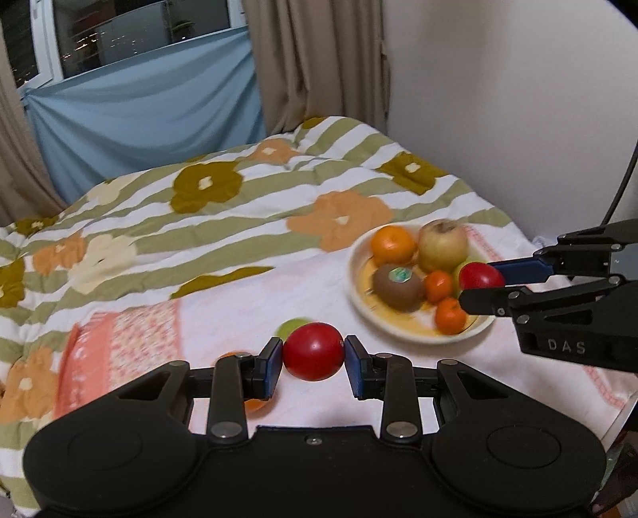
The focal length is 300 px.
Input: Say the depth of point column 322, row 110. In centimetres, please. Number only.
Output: 116.8
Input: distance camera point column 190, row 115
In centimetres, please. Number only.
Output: 119.1
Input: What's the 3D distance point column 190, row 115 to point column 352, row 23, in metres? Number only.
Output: 0.887
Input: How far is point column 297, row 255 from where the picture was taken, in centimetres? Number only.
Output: 68.8
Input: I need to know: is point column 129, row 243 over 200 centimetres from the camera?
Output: No
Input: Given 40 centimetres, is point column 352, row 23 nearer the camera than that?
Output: No
